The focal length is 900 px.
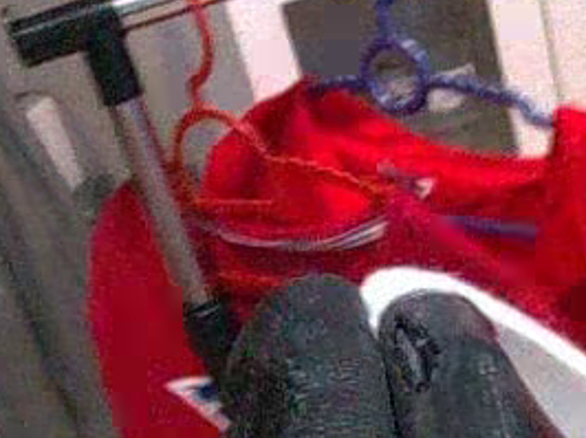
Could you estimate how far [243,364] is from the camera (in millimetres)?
78

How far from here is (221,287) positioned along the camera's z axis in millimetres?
522

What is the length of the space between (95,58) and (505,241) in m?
0.23

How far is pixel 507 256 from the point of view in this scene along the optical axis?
0.46m

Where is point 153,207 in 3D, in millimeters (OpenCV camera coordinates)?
(-77, -6, 492)

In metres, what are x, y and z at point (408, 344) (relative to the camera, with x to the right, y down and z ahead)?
(0.011, 0.011, 0.081)

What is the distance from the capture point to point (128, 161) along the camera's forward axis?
0.48 m

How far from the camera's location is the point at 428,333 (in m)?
0.08

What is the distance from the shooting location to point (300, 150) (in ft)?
1.70

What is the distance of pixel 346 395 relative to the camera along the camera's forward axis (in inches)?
2.71

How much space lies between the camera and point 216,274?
1.715 ft

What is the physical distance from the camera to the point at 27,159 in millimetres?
1315

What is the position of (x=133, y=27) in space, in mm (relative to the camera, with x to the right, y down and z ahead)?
(-83, -99, 469)
